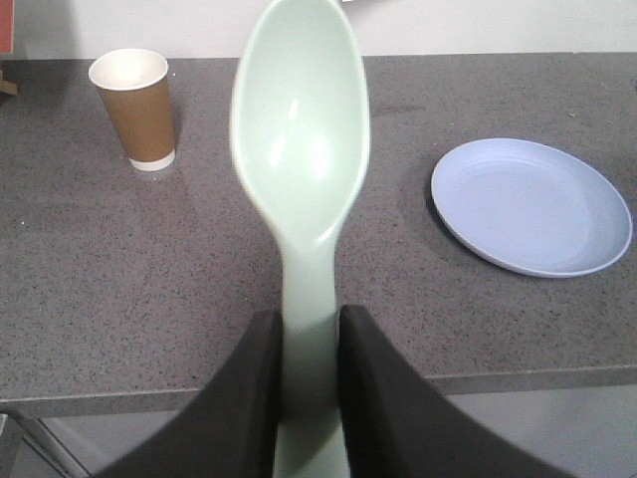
lens-to-brown paper cup distance ... 55.9 cm
the brown paper cup est. width ... 7.7 cm
range the brown paper cup to the mint-green spoon ... 46.6 cm
